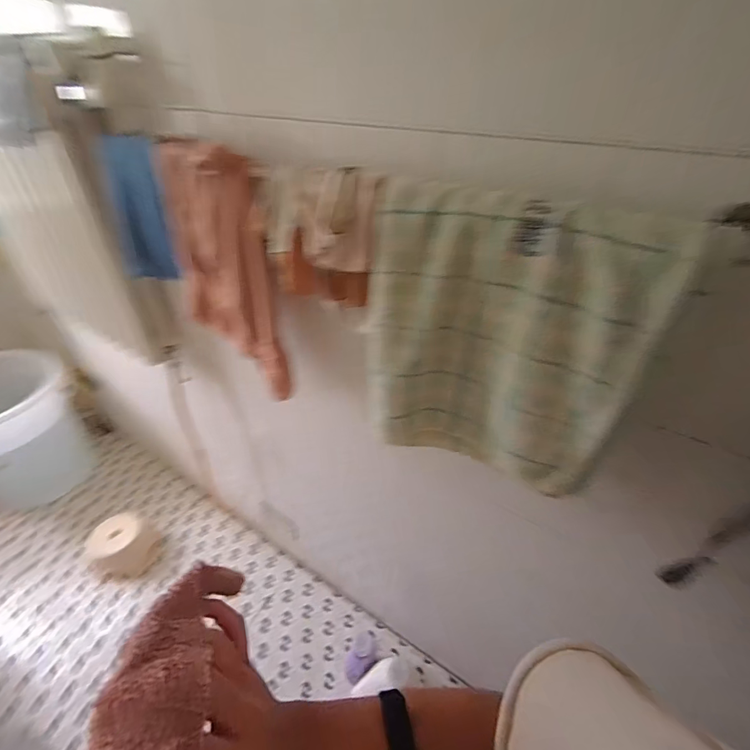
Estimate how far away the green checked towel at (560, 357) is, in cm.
46.4
